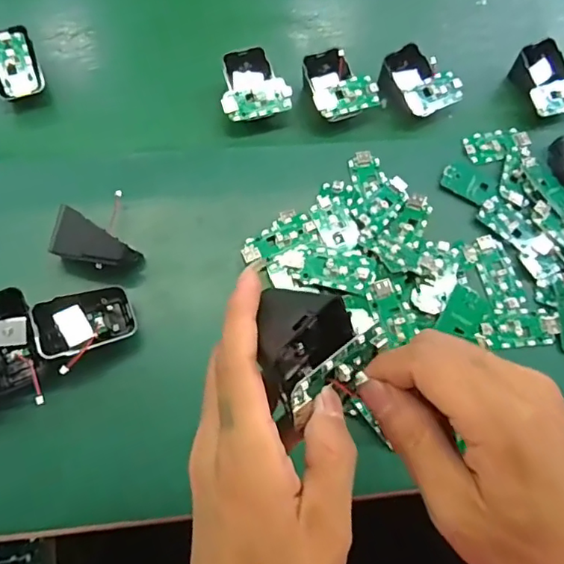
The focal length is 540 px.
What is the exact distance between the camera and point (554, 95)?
516 millimetres

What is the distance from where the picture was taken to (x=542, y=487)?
0.679ft

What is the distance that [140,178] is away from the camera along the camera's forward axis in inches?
18.26

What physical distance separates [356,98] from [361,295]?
7.61 inches

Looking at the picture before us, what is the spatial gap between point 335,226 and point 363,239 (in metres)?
0.026

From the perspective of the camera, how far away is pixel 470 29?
591mm

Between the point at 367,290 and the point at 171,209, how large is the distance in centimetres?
18.1

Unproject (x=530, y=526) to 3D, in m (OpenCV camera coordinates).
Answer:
(0.092, 0.089, 0.211)

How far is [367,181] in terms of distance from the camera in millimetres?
484

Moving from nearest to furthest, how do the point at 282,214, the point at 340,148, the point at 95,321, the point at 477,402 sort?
the point at 477,402
the point at 95,321
the point at 282,214
the point at 340,148

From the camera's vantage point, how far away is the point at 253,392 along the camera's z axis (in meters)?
0.212

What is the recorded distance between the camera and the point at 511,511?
0.691ft

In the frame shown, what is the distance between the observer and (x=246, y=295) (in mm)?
232

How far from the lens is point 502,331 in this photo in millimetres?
450

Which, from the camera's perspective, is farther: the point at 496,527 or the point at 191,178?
the point at 191,178

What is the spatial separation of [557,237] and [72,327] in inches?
16.04

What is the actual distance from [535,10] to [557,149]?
199mm

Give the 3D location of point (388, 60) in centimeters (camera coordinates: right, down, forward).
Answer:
(10.2, -21.5, 50.2)

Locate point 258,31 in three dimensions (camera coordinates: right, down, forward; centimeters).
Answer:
(-3.2, -33.6, 68.4)

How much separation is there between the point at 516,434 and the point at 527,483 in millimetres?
18

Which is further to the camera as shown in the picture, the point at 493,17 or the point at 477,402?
the point at 493,17

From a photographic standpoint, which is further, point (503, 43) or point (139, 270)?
point (503, 43)

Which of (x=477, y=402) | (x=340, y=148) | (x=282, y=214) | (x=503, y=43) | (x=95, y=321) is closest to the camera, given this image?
(x=477, y=402)
